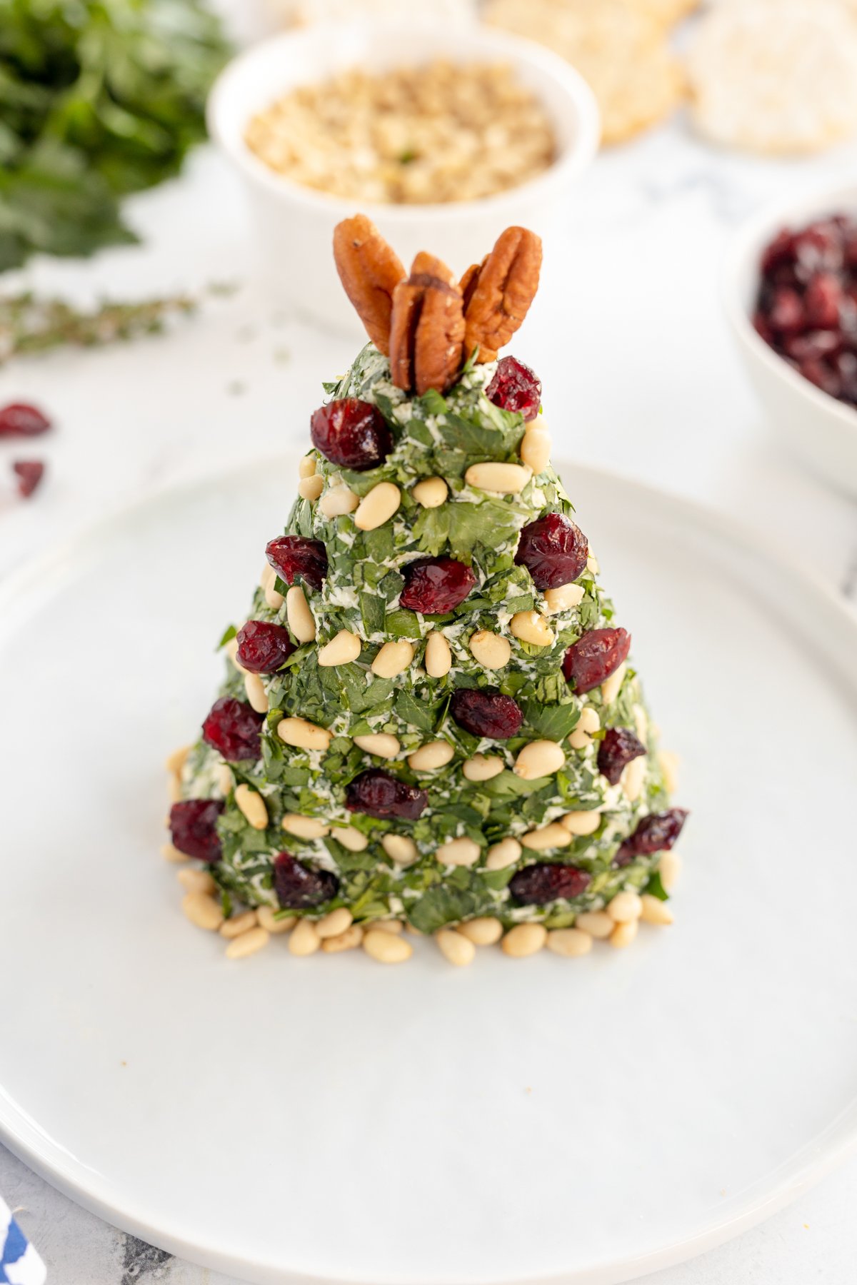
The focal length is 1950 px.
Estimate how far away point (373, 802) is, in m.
0.39
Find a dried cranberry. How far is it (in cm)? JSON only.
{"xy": [384, 796], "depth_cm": 38.6}
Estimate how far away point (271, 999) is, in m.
0.39
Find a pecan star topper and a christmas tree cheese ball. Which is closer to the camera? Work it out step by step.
Pecan star topper: pixel (435, 302), depth ≈ 33.1 cm
Christmas tree cheese ball: pixel (428, 667), depth ≈ 37.1 cm
Depths: 33.1 < 37.1
Answer: pecan star topper
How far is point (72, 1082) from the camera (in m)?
0.38
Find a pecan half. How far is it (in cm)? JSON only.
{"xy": [427, 328], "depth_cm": 33.2}
